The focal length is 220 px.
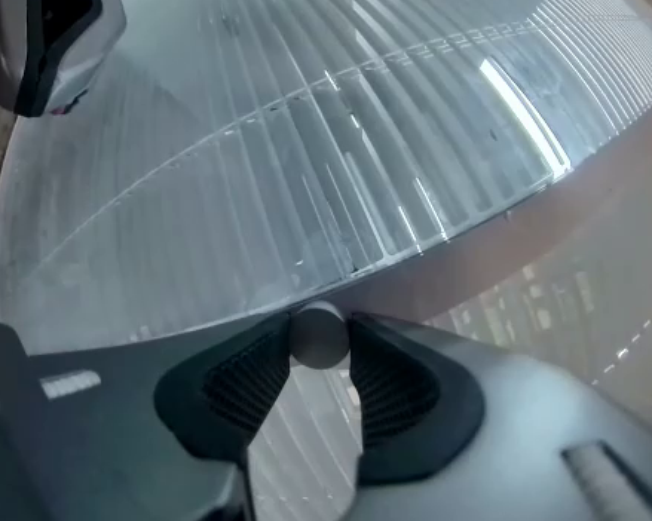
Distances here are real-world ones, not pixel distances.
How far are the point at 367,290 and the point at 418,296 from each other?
0.03 m

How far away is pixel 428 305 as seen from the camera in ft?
0.37

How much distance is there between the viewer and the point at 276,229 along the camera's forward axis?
0.15m

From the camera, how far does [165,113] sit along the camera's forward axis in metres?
0.18

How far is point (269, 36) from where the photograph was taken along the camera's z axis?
0.15m

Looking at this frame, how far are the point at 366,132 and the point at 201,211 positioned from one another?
0.14m

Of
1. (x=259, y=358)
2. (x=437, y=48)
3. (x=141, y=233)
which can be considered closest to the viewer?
(x=259, y=358)

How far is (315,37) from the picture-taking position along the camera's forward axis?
0.14 metres

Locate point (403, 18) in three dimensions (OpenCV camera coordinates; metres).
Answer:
(0.077, -0.220, 0.129)

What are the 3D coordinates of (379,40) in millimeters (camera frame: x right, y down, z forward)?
(50, -188, 135)

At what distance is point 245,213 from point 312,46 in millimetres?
165

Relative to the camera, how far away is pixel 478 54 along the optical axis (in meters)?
0.12

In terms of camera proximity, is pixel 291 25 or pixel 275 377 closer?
pixel 275 377

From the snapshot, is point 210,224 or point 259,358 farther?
point 210,224

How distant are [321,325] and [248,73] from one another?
0.725ft

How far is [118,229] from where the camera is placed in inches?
7.19

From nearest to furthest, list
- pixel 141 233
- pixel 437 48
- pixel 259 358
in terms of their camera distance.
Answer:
pixel 259 358 → pixel 437 48 → pixel 141 233

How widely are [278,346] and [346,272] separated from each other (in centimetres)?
6.2

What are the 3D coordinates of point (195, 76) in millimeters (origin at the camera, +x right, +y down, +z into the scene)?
(-145, -191, 169)

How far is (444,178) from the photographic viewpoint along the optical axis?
0.426 feet

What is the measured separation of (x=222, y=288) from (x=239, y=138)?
120 millimetres

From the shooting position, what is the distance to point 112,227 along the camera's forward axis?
18.5cm
